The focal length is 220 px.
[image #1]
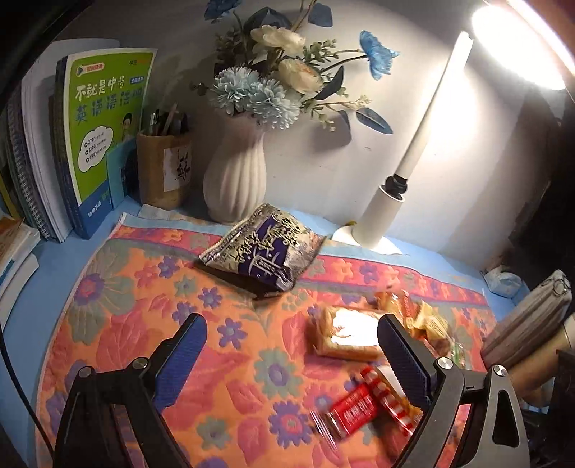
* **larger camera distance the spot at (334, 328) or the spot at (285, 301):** The spot at (285, 301)
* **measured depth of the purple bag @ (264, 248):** 22cm
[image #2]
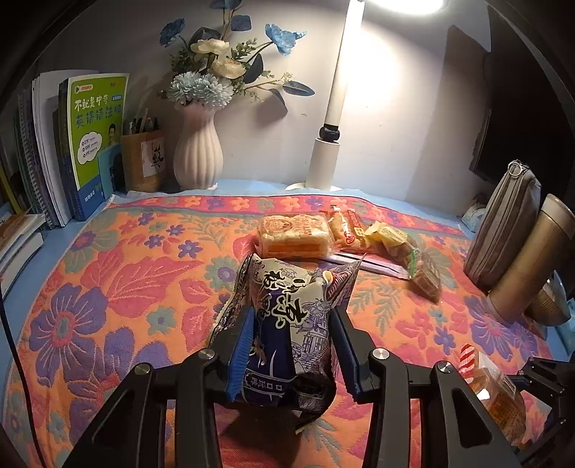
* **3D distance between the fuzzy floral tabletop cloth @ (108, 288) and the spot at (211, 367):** 18cm
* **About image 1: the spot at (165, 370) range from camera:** 6cm
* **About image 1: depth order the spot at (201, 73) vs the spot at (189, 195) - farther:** The spot at (189, 195)
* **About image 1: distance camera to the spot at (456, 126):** 26cm
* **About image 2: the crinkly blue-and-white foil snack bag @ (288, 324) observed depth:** 10cm
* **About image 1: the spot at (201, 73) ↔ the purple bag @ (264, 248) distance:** 29cm
